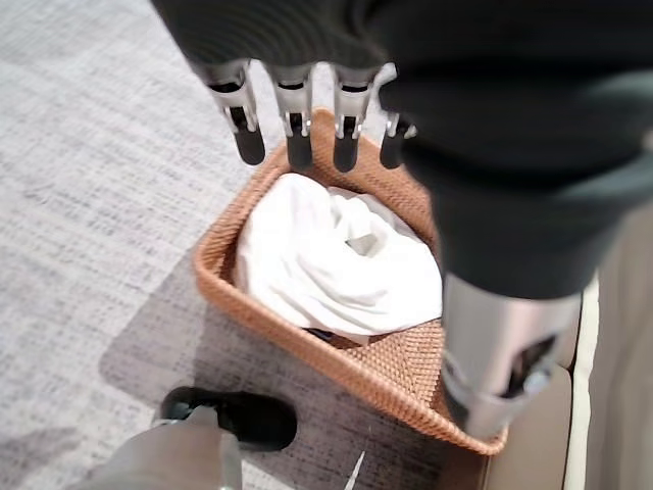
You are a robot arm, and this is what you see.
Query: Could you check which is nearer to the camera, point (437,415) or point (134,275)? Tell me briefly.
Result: Going with point (437,415).
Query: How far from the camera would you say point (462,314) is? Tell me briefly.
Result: Depth: 9.7 cm.
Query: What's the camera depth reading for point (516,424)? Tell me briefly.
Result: Looks like 37.3 cm.
